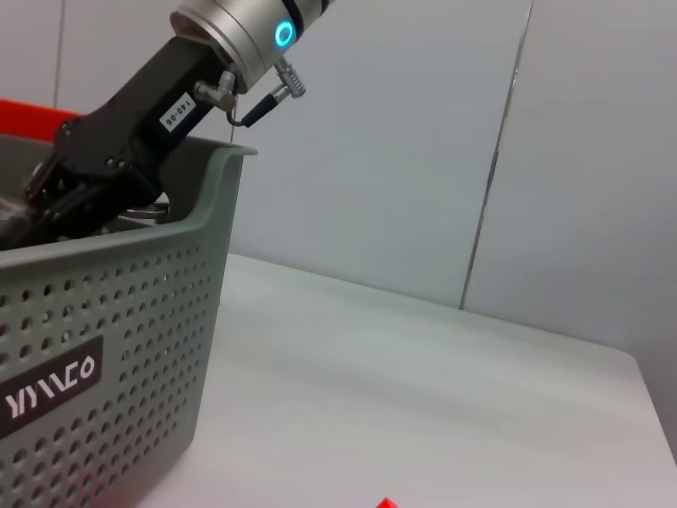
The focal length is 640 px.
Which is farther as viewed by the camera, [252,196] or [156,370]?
[252,196]

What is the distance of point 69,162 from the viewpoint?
380 mm

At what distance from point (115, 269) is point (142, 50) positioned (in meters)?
0.784

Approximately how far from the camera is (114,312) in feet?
0.908

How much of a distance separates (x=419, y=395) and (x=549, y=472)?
131 millimetres

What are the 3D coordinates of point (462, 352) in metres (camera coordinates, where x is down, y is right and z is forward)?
(0.103, 0.143, 0.703)

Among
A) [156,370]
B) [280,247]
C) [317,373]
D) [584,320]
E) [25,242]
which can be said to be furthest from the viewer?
[280,247]

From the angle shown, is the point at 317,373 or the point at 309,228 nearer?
the point at 317,373

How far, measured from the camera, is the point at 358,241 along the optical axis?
93.6 cm

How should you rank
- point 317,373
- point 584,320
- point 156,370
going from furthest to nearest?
point 584,320 → point 317,373 → point 156,370

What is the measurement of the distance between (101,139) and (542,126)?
62.0cm

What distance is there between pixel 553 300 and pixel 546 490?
1.501 ft

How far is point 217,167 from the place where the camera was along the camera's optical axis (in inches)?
13.01

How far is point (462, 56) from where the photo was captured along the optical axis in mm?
858

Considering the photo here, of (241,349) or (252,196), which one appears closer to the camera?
(241,349)

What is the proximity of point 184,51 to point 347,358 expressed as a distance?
333 mm

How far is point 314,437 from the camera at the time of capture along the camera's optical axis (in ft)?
1.505

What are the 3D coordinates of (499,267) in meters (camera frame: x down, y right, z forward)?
(0.012, 0.229, 0.878)

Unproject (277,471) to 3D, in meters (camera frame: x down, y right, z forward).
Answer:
(0.134, -0.034, 0.406)

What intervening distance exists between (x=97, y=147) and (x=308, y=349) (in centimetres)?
31.5

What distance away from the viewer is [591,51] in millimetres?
810

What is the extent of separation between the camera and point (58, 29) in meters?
0.974

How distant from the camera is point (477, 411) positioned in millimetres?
556
